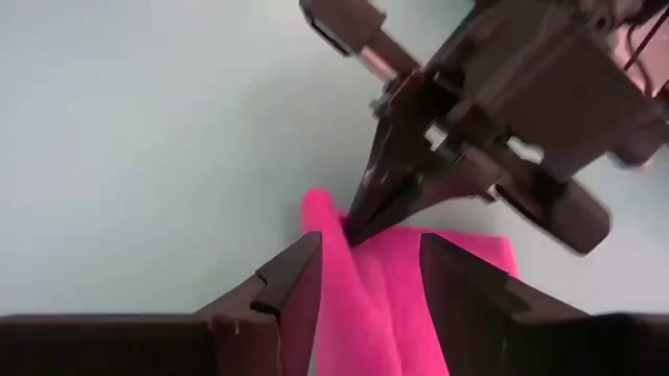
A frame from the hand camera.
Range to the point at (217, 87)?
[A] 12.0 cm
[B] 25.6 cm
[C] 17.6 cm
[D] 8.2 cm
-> [B]
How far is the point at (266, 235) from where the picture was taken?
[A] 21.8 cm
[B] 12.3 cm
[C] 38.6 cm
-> [A]
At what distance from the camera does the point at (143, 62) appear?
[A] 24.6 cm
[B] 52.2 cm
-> [A]
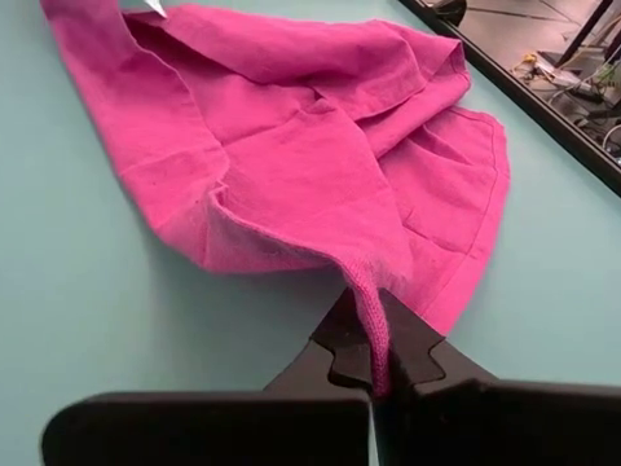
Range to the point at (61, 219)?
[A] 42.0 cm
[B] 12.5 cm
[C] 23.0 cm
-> [C]
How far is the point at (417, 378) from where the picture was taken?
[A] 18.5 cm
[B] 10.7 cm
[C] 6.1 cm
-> [C]
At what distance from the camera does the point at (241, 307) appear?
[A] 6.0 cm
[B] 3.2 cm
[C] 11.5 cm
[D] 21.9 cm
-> [D]
